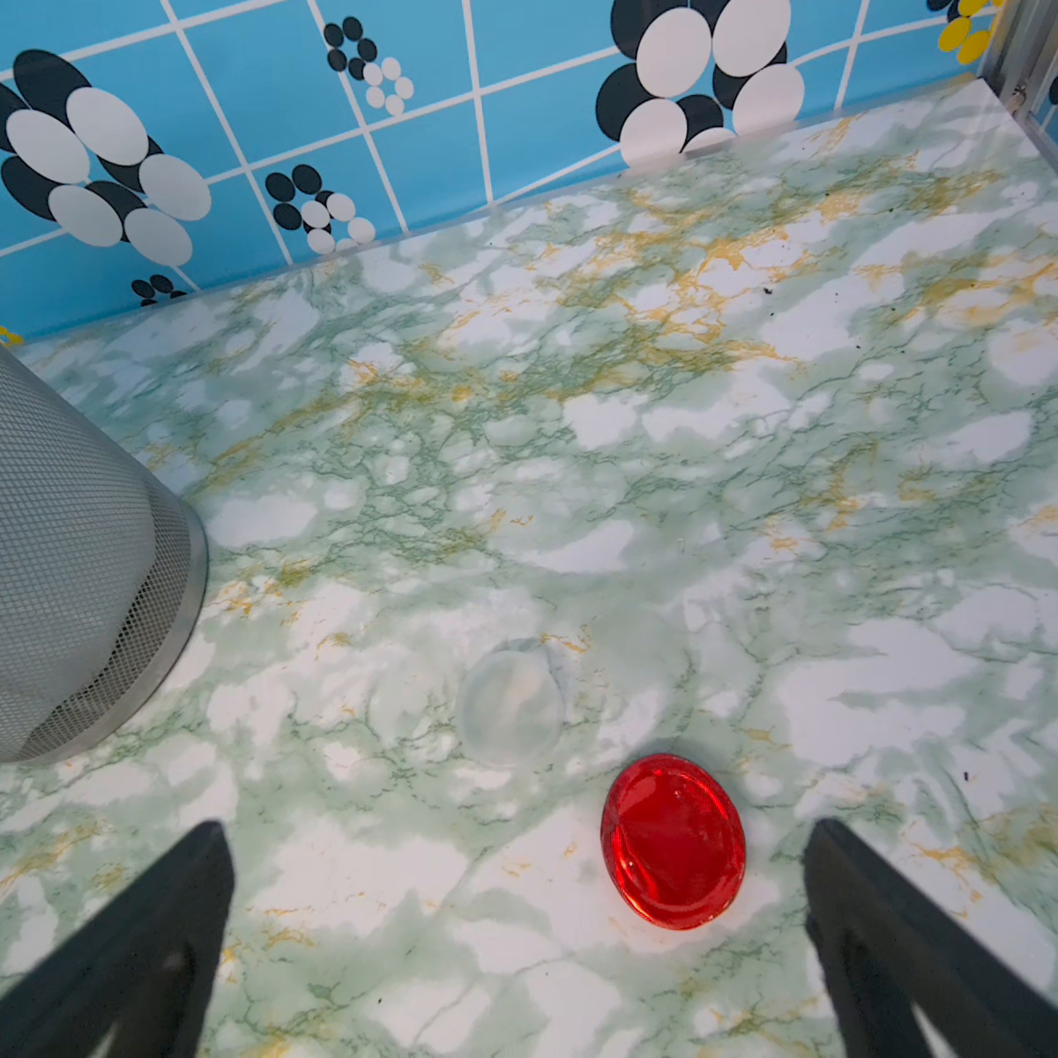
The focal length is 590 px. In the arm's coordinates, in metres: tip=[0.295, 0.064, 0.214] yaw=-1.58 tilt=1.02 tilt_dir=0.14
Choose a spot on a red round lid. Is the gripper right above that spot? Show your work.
Red round lid: at (672, 835)
Where the gripper would land: (607, 886)
Error right in the image ≈ 0.031 m
Error up in the image ≈ 0.018 m
Image right, in the arm's axes = (cos(yaw), sin(yaw)) = (cos(-1.58), sin(-1.58)) = (-0.009, -1.000)
Image up, in the arm's axes = (-sin(yaw), cos(yaw)) = (1.000, -0.009)
Move = error right × image right + error up × image up = 0.031 × (-0.009, -1.000) + 0.018 × (1.000, -0.009) = (0.018, -0.031) m
New position = tip + move = (0.295, 0.064) + (0.018, -0.031) = (0.313, 0.033) m
Length of the move = √(0.018² + (-0.031)²) = 0.036 m
Lined up (within 0.02 m)? 0.036 ≥ 0.02, so no
